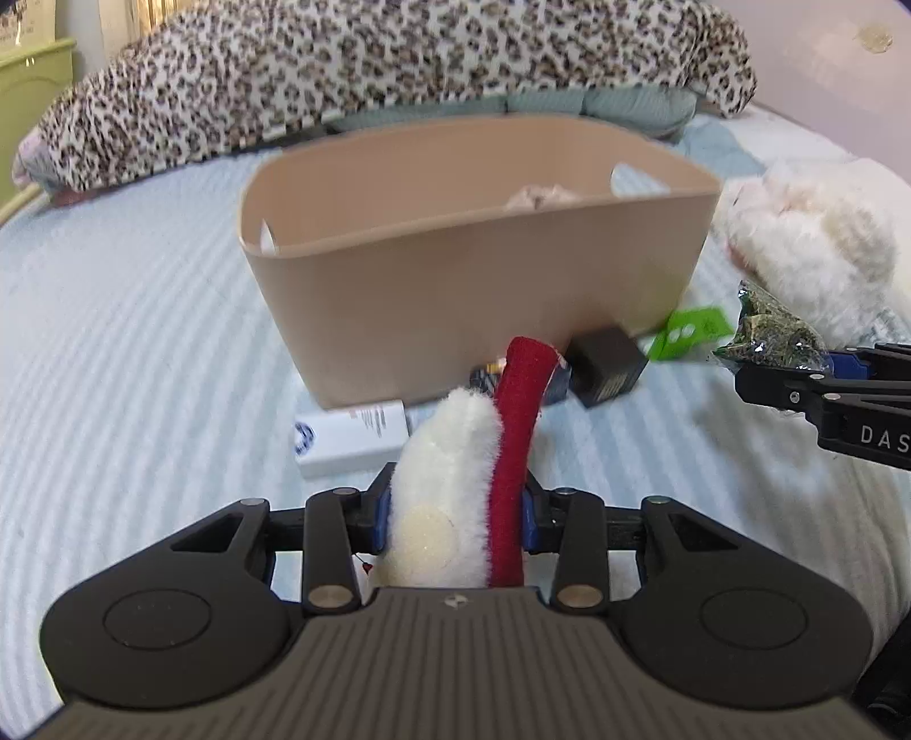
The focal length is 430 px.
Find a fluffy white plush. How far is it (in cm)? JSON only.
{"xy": [444, 471], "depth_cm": 11.2}
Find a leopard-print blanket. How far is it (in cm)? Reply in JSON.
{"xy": [229, 75], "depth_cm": 49.0}
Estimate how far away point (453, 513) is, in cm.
10.4
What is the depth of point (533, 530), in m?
0.096
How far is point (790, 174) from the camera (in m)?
0.288
